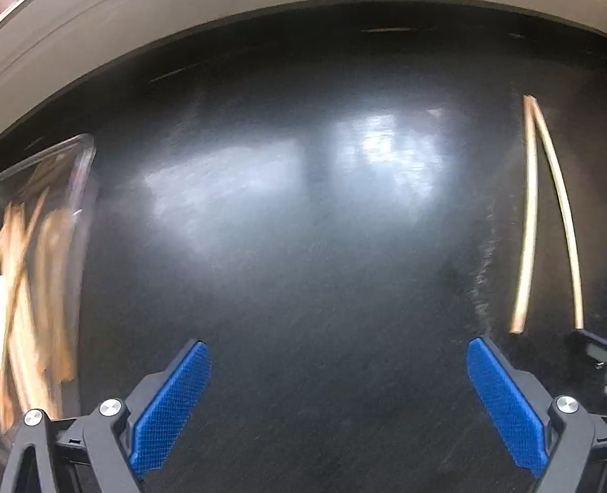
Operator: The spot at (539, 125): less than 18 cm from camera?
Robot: no
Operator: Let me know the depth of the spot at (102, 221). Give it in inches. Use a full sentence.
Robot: The camera is separated from the spot at (102, 221) by 9.2 in.
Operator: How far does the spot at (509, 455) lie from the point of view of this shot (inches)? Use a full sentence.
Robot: In this image, the depth of the spot at (509, 455) is roughly 5.6 in.
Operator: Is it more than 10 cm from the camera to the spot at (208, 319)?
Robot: yes
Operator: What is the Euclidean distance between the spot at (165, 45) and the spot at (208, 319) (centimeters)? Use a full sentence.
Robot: The spot at (165, 45) and the spot at (208, 319) are 28.0 cm apart.
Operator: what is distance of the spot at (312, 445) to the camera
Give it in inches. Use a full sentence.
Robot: The distance from the camera to the spot at (312, 445) is 6.3 in.
